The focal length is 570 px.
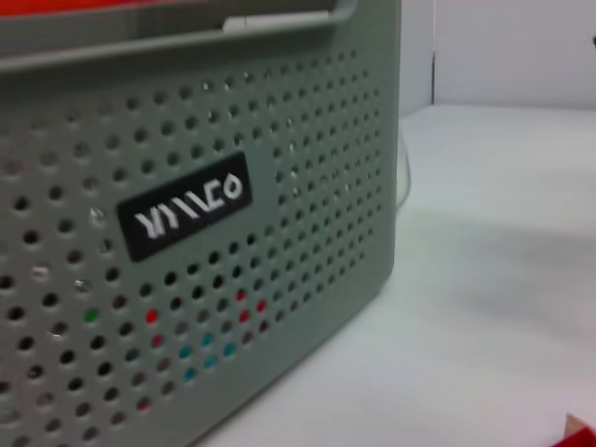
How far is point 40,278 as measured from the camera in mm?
169

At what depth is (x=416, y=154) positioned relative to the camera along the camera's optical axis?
626 millimetres

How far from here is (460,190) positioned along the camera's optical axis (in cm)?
50.4

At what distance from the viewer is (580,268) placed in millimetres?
354

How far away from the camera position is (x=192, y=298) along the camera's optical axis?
21.2 centimetres

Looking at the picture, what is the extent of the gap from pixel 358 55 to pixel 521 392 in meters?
0.170

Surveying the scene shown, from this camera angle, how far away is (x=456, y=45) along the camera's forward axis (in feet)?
2.696

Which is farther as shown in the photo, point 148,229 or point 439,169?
point 439,169

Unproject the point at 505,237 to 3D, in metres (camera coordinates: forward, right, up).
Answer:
(0.405, 0.151, -0.007)

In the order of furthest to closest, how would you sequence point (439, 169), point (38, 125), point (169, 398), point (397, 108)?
1. point (439, 169)
2. point (397, 108)
3. point (169, 398)
4. point (38, 125)

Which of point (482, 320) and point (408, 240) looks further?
point (408, 240)

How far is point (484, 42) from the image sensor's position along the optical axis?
79.8cm

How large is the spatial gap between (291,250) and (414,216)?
0.226 metres

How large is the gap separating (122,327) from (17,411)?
39 mm

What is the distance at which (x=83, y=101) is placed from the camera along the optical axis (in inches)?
6.53

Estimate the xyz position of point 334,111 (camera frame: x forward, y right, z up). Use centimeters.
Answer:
(25.9, 1.9, 5.3)

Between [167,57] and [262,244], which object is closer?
[167,57]

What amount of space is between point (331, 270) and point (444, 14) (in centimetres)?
65.7

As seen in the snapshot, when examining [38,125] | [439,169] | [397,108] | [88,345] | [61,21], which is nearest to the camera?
[38,125]

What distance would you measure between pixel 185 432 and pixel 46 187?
114mm

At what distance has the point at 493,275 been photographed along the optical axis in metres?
0.355

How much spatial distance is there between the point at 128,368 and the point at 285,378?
99 millimetres

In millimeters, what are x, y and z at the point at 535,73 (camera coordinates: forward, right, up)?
(773, 328, 208)
